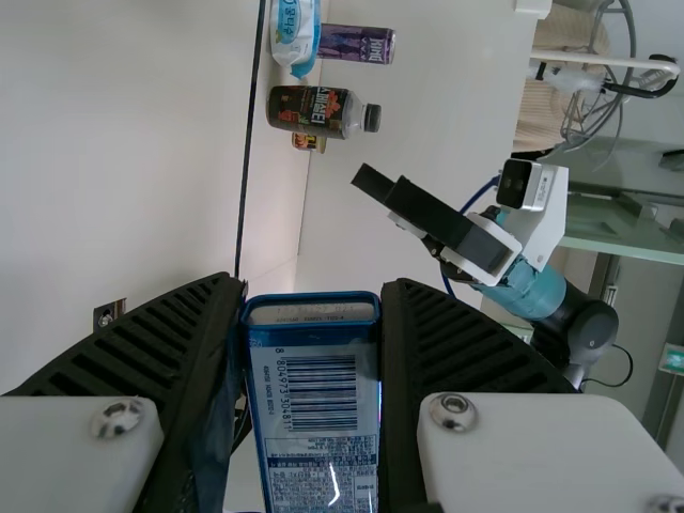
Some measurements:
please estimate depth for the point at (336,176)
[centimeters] 83
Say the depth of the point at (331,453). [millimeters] 119
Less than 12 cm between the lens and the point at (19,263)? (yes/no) No
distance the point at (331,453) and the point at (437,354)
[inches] 2
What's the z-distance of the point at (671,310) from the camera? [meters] 2.11
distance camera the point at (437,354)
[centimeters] 9
